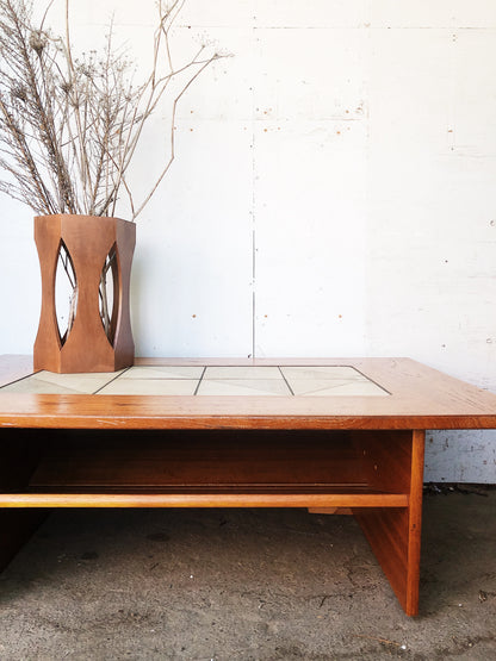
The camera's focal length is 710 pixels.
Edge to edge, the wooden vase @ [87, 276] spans 0.2 m.
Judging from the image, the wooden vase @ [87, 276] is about 0.3 m long.
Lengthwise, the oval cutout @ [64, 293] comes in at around 0.3 m.
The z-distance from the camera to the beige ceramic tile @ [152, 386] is 1.4 m.
